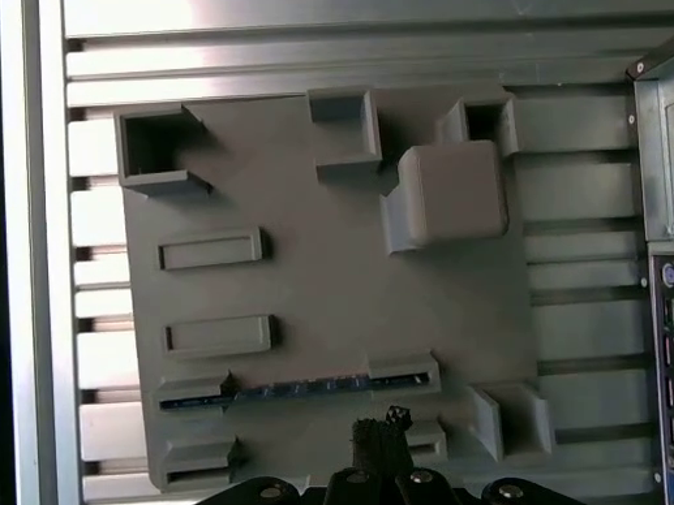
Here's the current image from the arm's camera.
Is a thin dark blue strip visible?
Yep.
